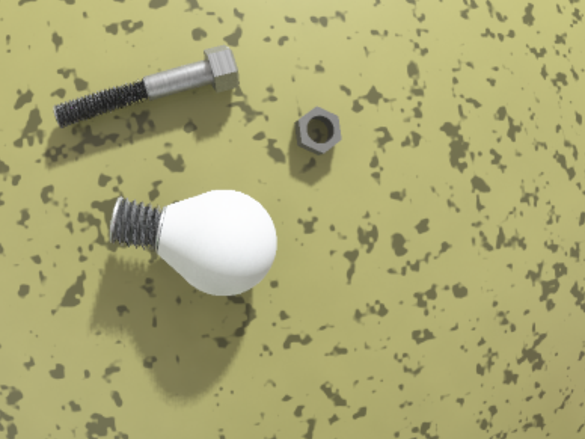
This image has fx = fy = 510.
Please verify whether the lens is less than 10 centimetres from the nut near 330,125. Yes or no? no
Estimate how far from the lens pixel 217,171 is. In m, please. 0.16 metres
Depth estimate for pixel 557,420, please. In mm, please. 188 millimetres
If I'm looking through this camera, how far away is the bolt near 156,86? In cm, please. 14 centimetres
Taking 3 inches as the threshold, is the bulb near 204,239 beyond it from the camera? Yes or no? yes
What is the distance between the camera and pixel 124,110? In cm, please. 15 centimetres
